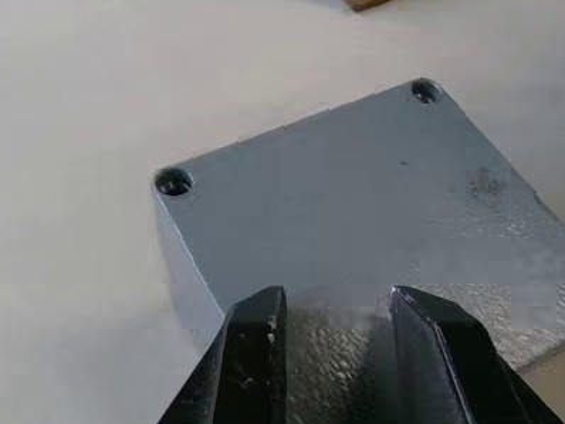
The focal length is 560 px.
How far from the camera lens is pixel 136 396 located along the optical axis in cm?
13.9

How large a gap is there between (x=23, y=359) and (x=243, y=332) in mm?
92

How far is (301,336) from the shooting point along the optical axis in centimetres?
10.0

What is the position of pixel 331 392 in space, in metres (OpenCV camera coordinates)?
(0.008, 0.031, 0.093)

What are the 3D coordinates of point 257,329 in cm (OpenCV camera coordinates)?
(-0.3, 1.6, 7.6)

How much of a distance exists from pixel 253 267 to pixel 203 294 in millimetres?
12

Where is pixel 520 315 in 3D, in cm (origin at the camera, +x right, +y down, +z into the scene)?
(4.7, 2.0, 10.8)

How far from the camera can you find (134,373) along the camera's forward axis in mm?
142

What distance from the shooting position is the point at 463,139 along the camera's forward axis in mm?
135

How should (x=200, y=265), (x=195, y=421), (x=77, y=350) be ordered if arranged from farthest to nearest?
(x=77, y=350) > (x=200, y=265) > (x=195, y=421)

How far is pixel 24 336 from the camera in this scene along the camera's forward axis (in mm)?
144

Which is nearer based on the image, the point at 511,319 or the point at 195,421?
the point at 195,421

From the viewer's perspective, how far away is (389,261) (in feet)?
0.36

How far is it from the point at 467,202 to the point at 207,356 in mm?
73

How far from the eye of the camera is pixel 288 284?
0.11 m

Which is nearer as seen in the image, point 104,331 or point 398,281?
point 398,281

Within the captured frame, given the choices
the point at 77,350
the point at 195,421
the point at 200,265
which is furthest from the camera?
the point at 77,350

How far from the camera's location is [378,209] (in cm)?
11.9

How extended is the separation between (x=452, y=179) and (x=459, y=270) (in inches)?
0.95

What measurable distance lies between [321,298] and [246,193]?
0.03 m

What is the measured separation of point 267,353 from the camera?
0.235 ft

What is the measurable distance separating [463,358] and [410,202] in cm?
5.5

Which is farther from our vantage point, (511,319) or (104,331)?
(104,331)
